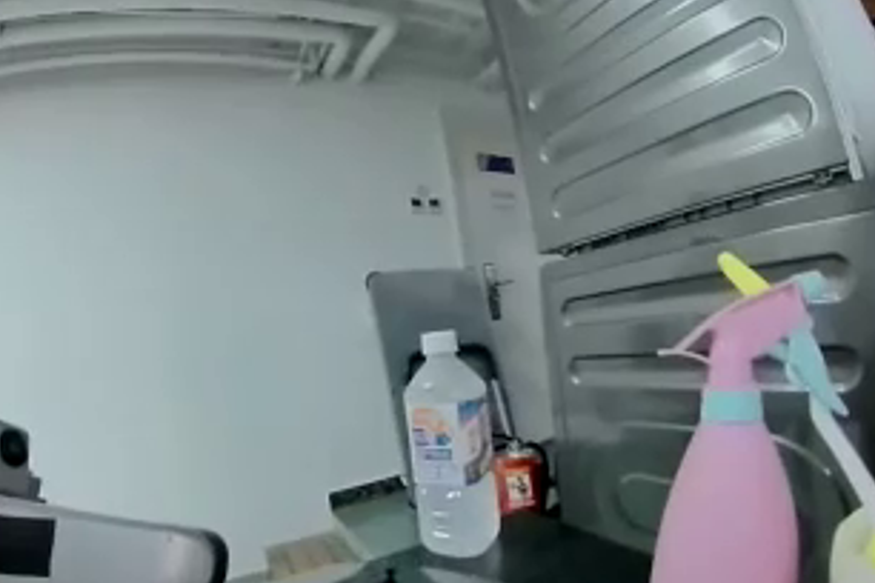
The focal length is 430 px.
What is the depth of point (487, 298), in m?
2.442
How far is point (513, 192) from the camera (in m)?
2.603
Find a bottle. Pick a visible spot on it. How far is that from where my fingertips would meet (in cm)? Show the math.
Where the fingertips would meet: at (368, 558), depth ≈ 10.7 cm
Bottle: at (450, 452), depth ≈ 36.0 cm
Ahead = object depth − fingertip depth = 36.0 − 10.7 = 25.3 cm
Right of the fingertips ≈ 5.4 cm
Down from the fingertips ≈ 3.0 cm
Total distance = √(ahead² + right² + down²) = √(25.3² + 5.4² + 3.0²) = 26.0 cm
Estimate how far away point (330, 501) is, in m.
2.008
